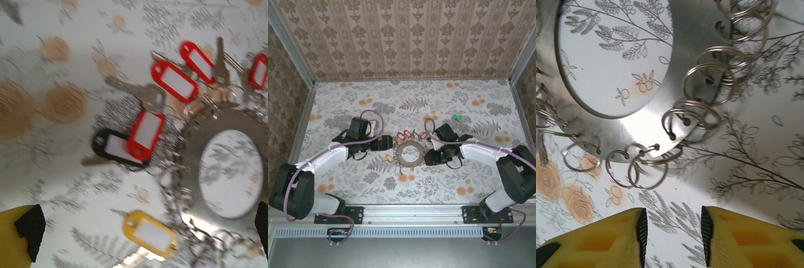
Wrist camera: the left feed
Is the black tag near (111, 146) or is the point at (219, 247) the farther one from the camera? Reply in plain English.
=> Of the black tag near (111, 146) and the point at (219, 247), the one farther from the camera is the point at (219, 247).
Is the point at (33, 117) or is the point at (263, 226) the farther one from the camera? Reply in plain English.
=> Of the point at (33, 117) and the point at (263, 226), the one farther from the camera is the point at (33, 117).
Is the point at (92, 101) or is the point at (228, 183) the farther one from the camera? Reply in plain English.
=> Of the point at (92, 101) and the point at (228, 183), the one farther from the camera is the point at (228, 183).
Is the point at (244, 11) or is the yellow tag near (149, 234) the farther one from the camera? Reply in plain English.
=> Of the point at (244, 11) and the yellow tag near (149, 234), the one farther from the camera is the point at (244, 11).
Find the distance between the point at (33, 131) and the camera. Reply in plain English.
=> From the lens, the point at (33, 131) is about 148mm away.
From the yellow tag near (149, 234), how far is the black tag near (111, 146)? Reply in plain English.
=> The vector from the yellow tag near (149, 234) to the black tag near (111, 146) has a length of 76mm.
